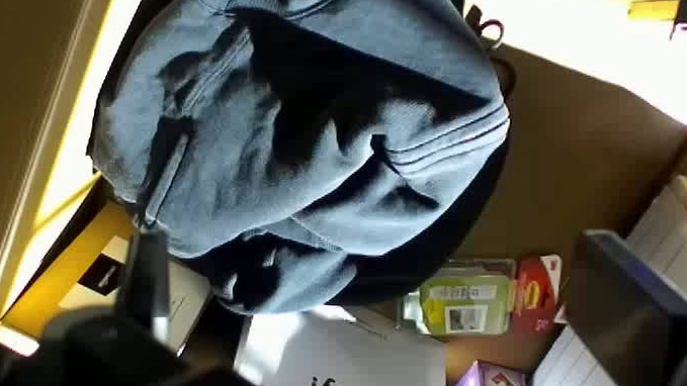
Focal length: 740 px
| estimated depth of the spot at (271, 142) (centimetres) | 64 |
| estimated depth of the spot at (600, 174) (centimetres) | 84 |
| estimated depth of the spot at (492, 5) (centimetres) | 78 |
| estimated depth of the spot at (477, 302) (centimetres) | 87 |
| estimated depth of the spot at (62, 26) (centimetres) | 53 |
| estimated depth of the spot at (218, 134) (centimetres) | 65 |
